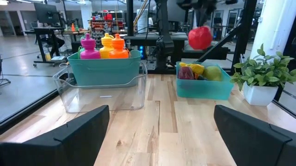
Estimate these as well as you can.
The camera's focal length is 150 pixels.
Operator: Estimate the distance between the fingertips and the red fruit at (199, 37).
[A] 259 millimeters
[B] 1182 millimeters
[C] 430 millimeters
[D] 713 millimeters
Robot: [C]
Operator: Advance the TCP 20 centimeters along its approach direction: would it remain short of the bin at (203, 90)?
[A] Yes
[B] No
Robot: [A]
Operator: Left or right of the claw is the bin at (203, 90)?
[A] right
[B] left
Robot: [A]
